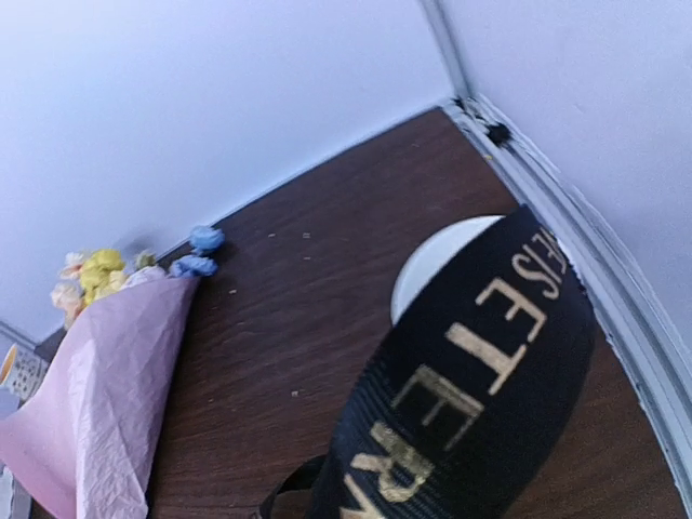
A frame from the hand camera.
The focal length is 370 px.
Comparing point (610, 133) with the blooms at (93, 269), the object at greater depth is the blooms at (93, 269).
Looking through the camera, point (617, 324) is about 0.21 m away.
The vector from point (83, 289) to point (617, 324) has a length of 0.62 m.
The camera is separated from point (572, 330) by 0.07 m.
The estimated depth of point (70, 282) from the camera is 0.44 m.
